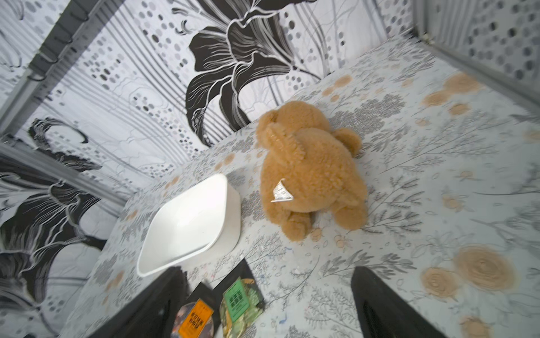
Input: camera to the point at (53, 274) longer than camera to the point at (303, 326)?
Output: Yes.
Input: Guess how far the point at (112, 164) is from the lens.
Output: Approximately 29.3 in.
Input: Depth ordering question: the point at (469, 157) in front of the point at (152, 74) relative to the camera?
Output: Yes.
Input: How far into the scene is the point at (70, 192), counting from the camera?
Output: Approximately 29.1 in.
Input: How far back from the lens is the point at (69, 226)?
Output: Approximately 27.7 in.
